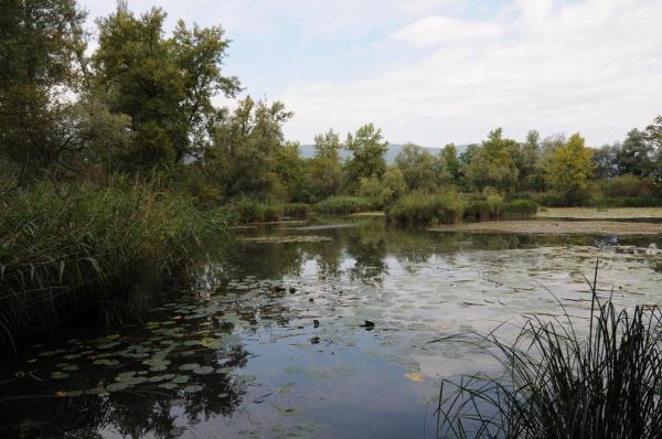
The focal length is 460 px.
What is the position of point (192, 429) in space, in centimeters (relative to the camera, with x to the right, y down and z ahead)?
(-105, 160, 350)

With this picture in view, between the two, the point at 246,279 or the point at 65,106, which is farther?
the point at 65,106

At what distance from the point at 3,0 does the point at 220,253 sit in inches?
421

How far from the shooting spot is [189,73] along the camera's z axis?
1101 inches

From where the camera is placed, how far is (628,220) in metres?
24.7

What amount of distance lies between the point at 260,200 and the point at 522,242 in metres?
24.8

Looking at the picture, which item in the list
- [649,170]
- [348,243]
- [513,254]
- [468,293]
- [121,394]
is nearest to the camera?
[121,394]

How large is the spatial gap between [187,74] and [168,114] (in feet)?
12.5

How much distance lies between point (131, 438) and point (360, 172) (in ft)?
188

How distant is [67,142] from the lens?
61.6 ft

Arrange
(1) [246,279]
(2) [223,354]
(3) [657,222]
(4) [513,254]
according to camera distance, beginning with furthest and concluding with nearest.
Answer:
(3) [657,222] > (4) [513,254] > (1) [246,279] > (2) [223,354]

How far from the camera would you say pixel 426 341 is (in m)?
5.34

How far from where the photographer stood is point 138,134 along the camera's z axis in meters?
24.0

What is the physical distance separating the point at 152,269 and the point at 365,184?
4253 centimetres

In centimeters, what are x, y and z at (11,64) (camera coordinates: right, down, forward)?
(-993, -482, 1431)

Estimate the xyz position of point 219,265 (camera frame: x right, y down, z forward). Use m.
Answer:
(-2.82, 1.15, 11.59)

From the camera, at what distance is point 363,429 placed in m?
3.49

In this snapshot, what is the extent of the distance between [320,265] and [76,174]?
7534 millimetres

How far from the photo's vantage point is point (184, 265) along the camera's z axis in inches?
377

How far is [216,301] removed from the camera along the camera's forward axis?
7.52m

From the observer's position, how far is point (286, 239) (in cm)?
1867

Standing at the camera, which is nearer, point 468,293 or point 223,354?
point 223,354

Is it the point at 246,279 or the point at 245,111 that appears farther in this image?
the point at 245,111
